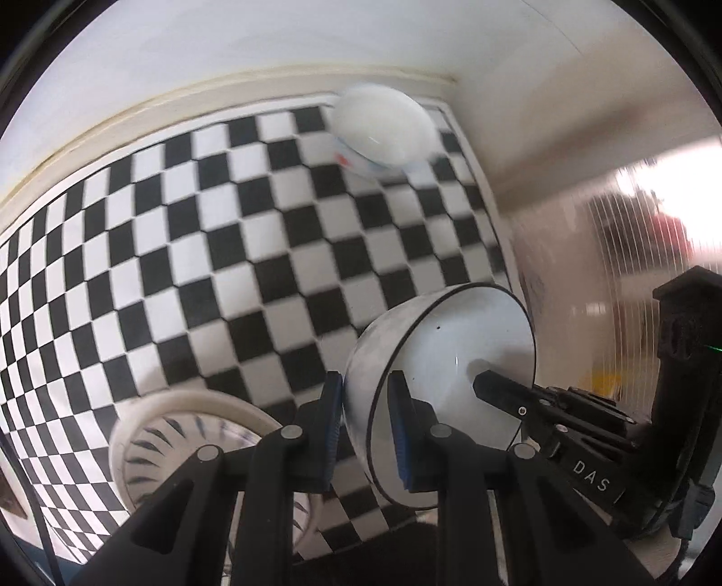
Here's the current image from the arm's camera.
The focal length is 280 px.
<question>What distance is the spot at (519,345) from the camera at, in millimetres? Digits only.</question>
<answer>148</answer>
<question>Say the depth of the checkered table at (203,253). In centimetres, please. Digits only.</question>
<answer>21.1</answer>
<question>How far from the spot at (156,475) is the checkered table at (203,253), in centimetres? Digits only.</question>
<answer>20.7</answer>
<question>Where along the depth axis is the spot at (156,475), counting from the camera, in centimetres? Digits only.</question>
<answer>15.7</answer>
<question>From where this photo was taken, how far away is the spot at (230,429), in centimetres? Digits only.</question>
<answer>17.9</answer>
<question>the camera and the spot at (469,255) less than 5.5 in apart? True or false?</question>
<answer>false</answer>
